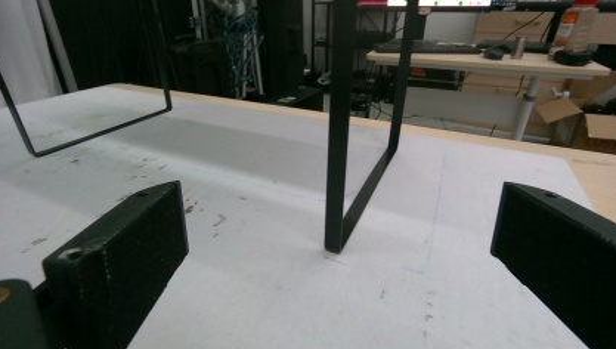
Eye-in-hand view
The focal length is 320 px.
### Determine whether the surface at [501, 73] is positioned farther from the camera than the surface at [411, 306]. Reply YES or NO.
YES

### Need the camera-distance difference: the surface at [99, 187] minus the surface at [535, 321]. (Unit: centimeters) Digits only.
12.6

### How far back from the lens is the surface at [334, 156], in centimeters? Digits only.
18.6

